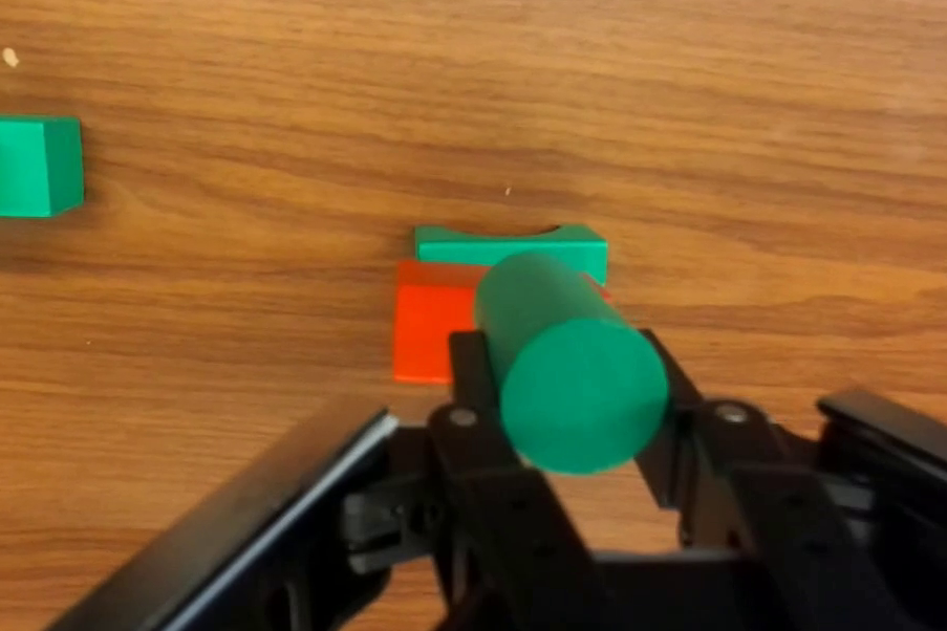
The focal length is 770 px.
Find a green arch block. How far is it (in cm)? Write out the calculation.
Location: (448, 246)
Edge pixels: (414, 231), (607, 256)
Size in the image = sqrt((607 - 414)^2 + (256 - 231)^2) = 195 px
Real size ≈ 6.3 cm
Distance from the camera = focal length * real size / size in the image = 770 * 6.3 / 195 = 24.9 cm
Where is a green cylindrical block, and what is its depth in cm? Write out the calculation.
Location: (583, 383)
Edge pixels: (496, 378), (645, 340)
Size in the image = sqrt((645 - 496)^2 + (378 - 340)^2) = 154 px
Real size ≈ 2.8 cm
Distance from the camera = focal length * real size / size in the image = 770 * 2.8 / 154 = 14.0 cm
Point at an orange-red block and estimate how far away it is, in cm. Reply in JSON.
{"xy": [434, 286], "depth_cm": 21.1}
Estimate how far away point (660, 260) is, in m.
0.27
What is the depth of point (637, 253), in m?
0.27
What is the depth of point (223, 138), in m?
0.26
